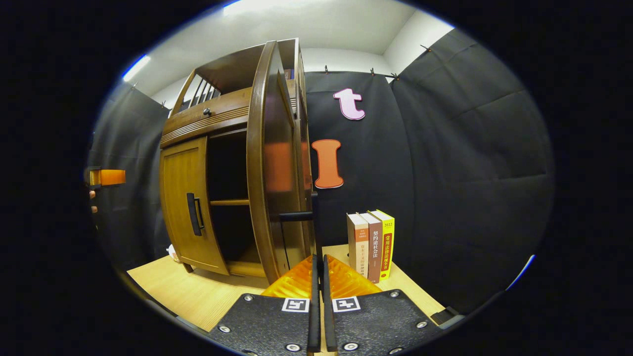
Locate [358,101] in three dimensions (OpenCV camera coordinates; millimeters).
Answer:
(299, -677, 1005)

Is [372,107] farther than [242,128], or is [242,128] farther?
[372,107]

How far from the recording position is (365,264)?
1.484 feet

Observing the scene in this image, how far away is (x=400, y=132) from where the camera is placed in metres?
0.99

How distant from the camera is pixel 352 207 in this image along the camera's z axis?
977 millimetres

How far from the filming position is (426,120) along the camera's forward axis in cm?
78.5

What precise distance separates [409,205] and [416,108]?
796 mm

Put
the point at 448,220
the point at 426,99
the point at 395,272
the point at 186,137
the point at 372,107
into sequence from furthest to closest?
the point at 372,107
the point at 426,99
the point at 448,220
the point at 395,272
the point at 186,137

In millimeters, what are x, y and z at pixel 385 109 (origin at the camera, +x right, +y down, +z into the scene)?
(510, -618, 1001)

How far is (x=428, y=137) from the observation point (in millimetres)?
796

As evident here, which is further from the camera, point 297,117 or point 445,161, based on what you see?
point 445,161

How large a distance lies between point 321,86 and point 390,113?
577 millimetres

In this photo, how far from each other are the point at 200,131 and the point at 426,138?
3.868ft

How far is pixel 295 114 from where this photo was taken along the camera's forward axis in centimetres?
40.4

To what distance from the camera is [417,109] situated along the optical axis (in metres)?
0.85

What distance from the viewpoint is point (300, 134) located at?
16.04 inches

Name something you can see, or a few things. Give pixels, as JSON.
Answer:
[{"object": "black cloth wall", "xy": [470, 163]}]

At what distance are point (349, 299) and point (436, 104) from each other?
111.3cm
